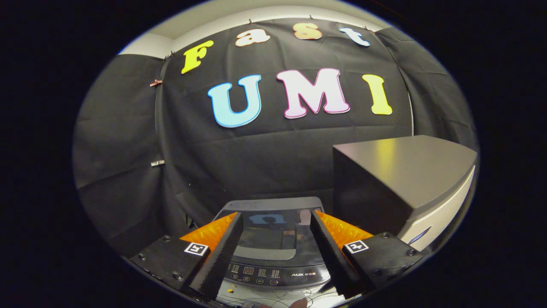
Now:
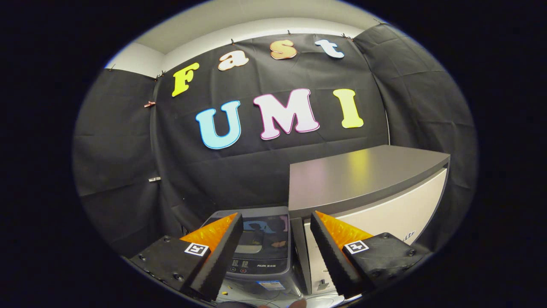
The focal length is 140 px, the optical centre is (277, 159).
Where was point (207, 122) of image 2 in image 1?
[221, 97]
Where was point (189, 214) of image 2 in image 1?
[195, 202]
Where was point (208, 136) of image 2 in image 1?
[222, 112]
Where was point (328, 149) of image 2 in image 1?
[357, 135]
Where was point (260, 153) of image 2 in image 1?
[282, 133]
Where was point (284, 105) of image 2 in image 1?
[312, 82]
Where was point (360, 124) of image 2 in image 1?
[389, 112]
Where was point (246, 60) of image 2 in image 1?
[267, 37]
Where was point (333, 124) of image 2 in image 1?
[363, 108]
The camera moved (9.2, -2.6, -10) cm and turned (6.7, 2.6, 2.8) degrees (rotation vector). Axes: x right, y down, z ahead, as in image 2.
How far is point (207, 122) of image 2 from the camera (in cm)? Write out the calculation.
Match in image 1: (221, 97)
Lens distortion: too large to triangulate
Estimated depth ≈ 82.3 cm
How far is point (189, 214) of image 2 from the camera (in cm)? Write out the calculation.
Match in image 1: (195, 202)
Lens distortion: too large to triangulate
Estimated depth ≈ 91.8 cm
